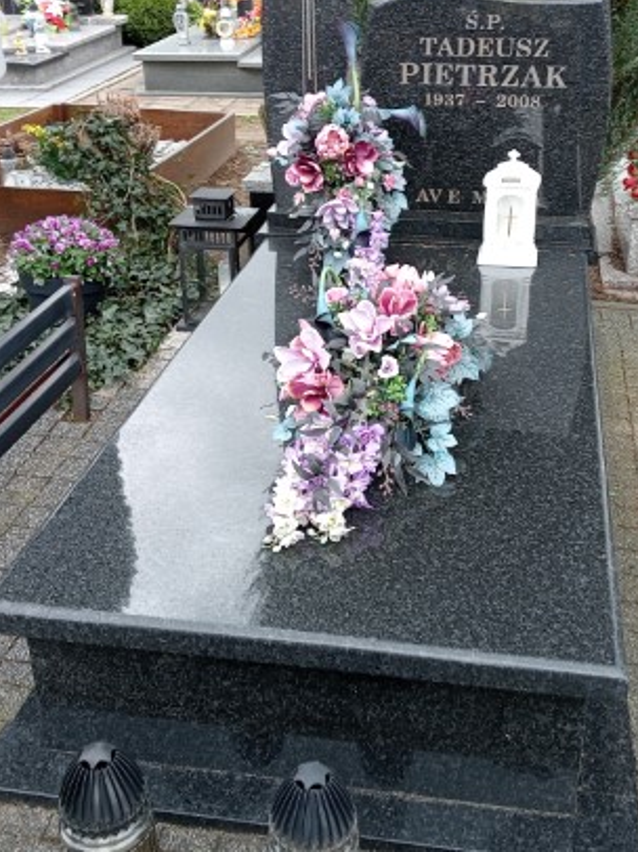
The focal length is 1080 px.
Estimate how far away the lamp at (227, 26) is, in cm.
822.4
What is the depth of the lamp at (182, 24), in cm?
834.6
